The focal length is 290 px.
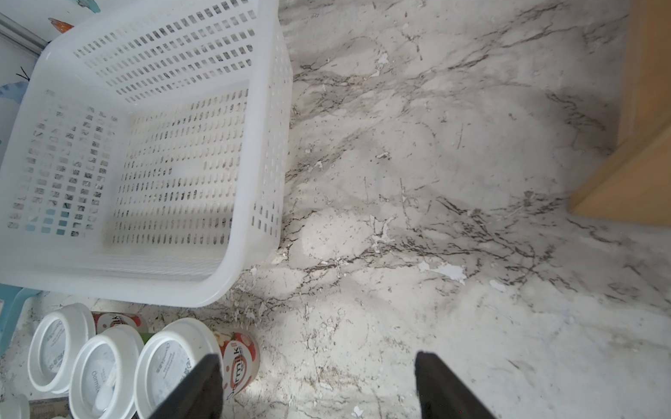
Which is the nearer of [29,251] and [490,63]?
[490,63]

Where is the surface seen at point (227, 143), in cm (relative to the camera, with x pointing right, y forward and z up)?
(-12.3, 31.9, 7.0)

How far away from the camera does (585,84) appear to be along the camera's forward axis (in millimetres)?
218

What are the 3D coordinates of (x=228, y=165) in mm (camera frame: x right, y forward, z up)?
(-120, 312, 45)

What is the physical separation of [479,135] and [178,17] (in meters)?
0.29

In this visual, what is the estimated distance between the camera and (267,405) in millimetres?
243

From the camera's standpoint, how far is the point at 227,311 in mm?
275

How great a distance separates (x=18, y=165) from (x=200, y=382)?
1.280 ft

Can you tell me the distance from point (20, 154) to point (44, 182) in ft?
0.11

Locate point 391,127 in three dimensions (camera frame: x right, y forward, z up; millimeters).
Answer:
(48, 261, 67)

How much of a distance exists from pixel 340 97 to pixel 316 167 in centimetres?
6.9

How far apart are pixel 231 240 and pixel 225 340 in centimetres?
9.7

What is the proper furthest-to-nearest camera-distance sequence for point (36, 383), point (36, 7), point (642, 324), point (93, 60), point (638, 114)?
1. point (36, 7)
2. point (93, 60)
3. point (36, 383)
4. point (642, 324)
5. point (638, 114)

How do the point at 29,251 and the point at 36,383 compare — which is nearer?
the point at 36,383

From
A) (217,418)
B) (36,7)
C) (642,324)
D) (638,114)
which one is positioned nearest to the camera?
(217,418)

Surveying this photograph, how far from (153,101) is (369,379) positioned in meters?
0.40

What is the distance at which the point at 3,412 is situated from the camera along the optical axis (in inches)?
9.44

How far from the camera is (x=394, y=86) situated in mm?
268

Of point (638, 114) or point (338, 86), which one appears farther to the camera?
point (338, 86)

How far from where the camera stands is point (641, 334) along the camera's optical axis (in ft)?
0.59

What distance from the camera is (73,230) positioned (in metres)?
0.33

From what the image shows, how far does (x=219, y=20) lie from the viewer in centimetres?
26.9

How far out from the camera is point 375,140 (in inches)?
10.35
